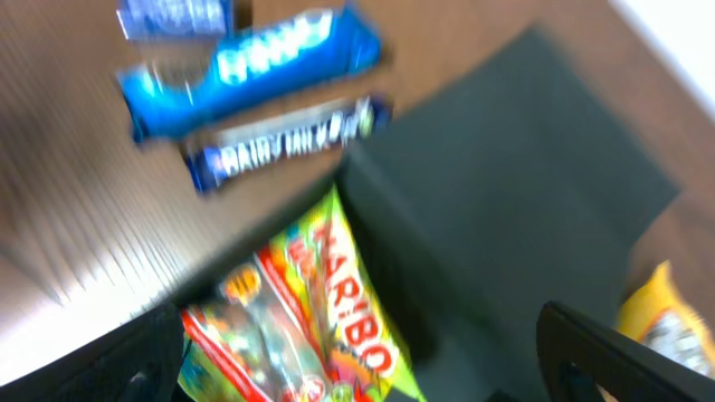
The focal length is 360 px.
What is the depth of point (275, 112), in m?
0.281
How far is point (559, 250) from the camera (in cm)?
25.2
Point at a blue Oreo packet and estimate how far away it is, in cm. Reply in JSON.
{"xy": [321, 46], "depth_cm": 25.6}
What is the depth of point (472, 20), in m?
0.326
